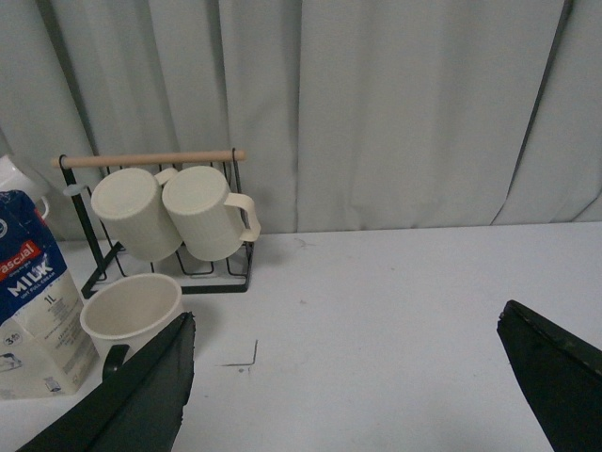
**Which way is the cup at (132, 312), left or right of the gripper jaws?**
Left!

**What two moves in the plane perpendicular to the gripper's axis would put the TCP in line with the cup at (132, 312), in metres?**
Move the gripper 0.197 m left and 0.217 m down.

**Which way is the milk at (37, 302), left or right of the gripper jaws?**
Left!

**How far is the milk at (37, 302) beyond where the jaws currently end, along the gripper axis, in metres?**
The milk at (37, 302): 0.182 m.

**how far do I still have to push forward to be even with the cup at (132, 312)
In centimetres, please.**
Close to 23.7 cm.

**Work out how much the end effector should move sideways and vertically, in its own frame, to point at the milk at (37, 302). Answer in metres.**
Shift 0.248 m left and 0.155 m down.

